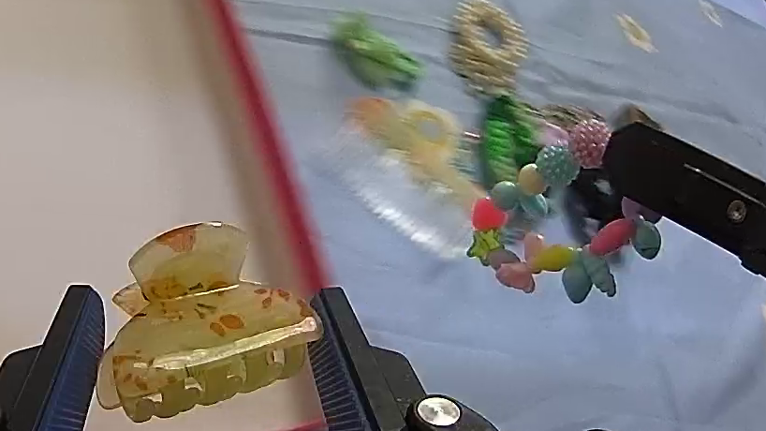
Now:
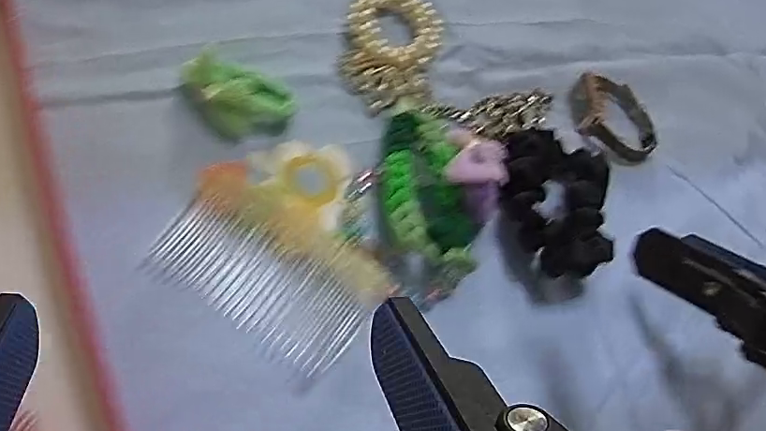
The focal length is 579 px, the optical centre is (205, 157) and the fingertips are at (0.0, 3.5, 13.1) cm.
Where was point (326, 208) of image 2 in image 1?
[442, 151]
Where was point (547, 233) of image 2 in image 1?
[604, 206]
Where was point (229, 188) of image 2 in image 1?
[376, 117]
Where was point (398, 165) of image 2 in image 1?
[500, 130]
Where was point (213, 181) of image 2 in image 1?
[359, 111]
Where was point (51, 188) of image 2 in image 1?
[249, 82]
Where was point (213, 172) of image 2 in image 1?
[359, 105]
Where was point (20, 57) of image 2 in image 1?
out of view
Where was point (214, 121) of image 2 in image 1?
[360, 69]
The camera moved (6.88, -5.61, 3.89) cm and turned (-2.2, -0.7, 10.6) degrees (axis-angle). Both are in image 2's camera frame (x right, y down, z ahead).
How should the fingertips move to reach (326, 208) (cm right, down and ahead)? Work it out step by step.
Match in image 1: (442, 151)
Lens distortion: small
Corrected for the turn = (442, 151) rotated by (2.2, 0.7, -10.6) degrees = (444, 84)
Disparity in y = 84 - 208 = -124 px
Pixels from centre = 84 - 157 = -73 px
Depth = (focal length * move down - pixels from centre * move ahead) / disparity = (579 * (-5.61) - (-73) * 3.89) / (-124) = (-3248.19 - (-283.97)) / (-124) = -2964.22 / (-124) = 23.9 cm
Right of the camera = (x - centre x) * depth / focal length = (326 - 205) * 23.9 / 579 = 5.0 cm
Down from the camera = (y - centre y) * depth / focal length = (208 - 157) * 23.9 / 579 = 2.1 cm
From the fingertips = (right, down, depth) - fingertips = (5.0, 2.1, 23.9) - (0.0, 3.5, 13.1) = (5.0, -1.4, 10.8) cm
Would closing now pinch that exact spot? no
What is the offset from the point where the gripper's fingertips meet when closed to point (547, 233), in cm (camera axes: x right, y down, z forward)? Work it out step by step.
Match in image 1: (604, 206)
Lens distortion: too large to triangulate
Depth: about 20.9 cm
Right of the camera: about 14.2 cm
Down from the camera: about 3.2 cm
From the fingertips = (right, down, depth) - fingertips = (14.2, 3.2, 20.9) - (0.0, 3.5, 13.1) = (14.2, -0.3, 7.8) cm
Would closing now pinch that exact spot? no
